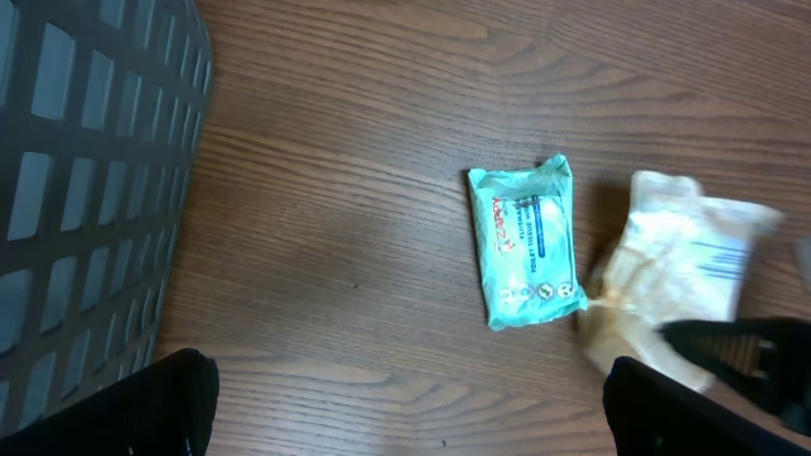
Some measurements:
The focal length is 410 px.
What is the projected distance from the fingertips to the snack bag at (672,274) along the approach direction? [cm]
Roughly 19.9 centimetres.

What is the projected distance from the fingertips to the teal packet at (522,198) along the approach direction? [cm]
Roughly 21.9 centimetres.

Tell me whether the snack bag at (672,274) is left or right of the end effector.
Right.

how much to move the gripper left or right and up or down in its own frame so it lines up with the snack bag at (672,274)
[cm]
Right 20.5 centimetres / down 9.8 centimetres.

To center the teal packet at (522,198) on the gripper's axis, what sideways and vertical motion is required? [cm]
Right 8.7 centimetres / down 4.3 centimetres.

